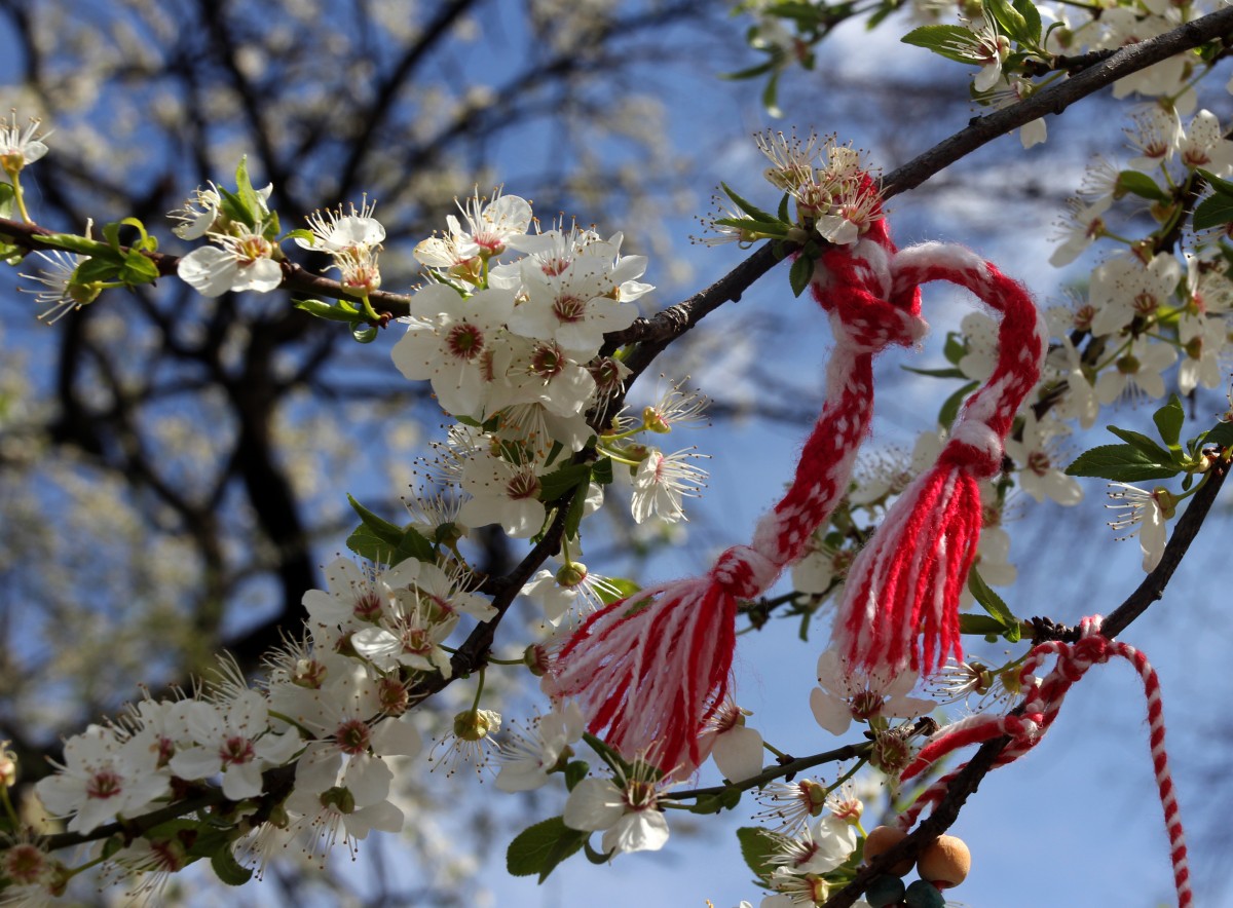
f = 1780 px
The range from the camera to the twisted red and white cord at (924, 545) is 33 centimetres.
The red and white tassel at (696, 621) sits 34 centimetres from the camera.
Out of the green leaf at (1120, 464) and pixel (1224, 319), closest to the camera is the green leaf at (1120, 464).
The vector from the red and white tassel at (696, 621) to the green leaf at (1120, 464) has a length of 10 centimetres.
